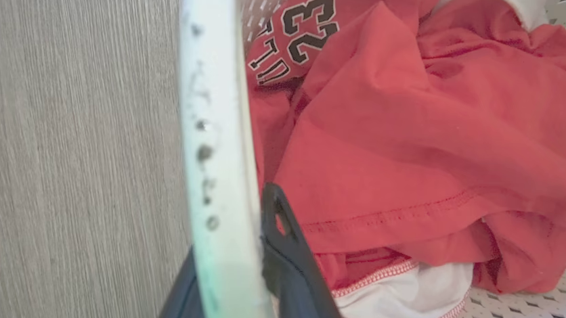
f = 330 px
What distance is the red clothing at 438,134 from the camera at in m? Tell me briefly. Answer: 0.141 meters or so.
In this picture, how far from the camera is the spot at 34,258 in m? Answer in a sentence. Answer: That's 0.302 meters.
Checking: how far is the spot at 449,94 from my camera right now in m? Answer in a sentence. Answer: Its depth is about 0.170 meters.
